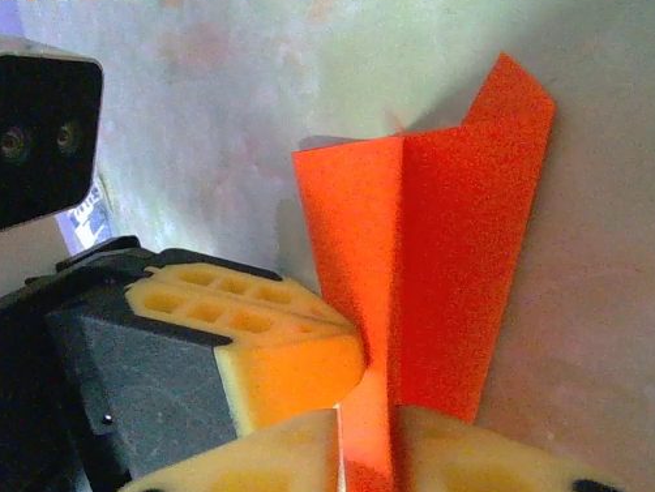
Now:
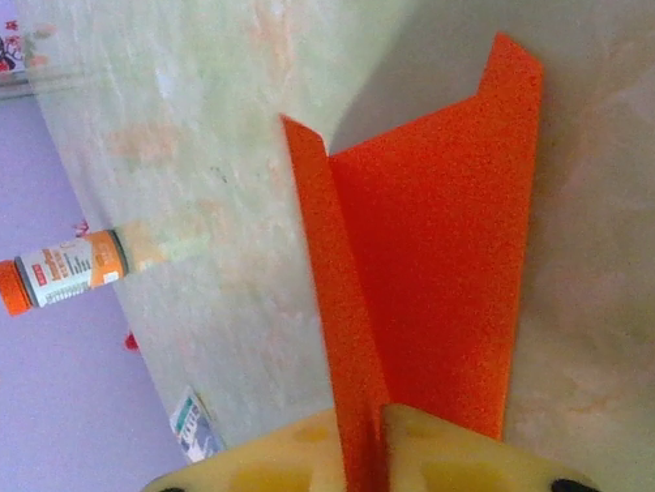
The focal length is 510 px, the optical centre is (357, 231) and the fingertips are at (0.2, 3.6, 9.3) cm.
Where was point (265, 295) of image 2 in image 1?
[234, 130]
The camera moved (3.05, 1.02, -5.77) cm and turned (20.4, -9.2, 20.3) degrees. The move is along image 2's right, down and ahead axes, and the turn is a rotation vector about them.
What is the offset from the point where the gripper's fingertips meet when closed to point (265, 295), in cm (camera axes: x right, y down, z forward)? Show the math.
In image 1: (234, 130)
Lens distortion: small
Without the rotation = (234, 130) rotated by (-20.4, 9.2, -20.3) degrees = (322, 344)
Disparity in x = 322 - 265 = 57 px
Pixels from centre = 322 - 357 = -35 px
Depth = (focal length * move right - pixels from centre * move ahead) / disparity = (510 * 3.05 - (-35) * (-5.77)) / 57 = (1555.5 - 201.95) / 57 = 1353.55 / 57 = 23.7 cm
Right of the camera = (x - centre x) * depth / focal length = (265 - 357) * 23.7 / 510 = -4.3 cm
Down from the camera = (y - centre y) * depth / focal length = (295 - 231) * 23.7 / 510 = 3.0 cm
From the fingertips = (right, down, depth) - fingertips = (-4.3, 3.0, 23.7) - (0.2, 3.6, 9.3) = (-4.5, -0.6, 14.4) cm
Between the fingers? no
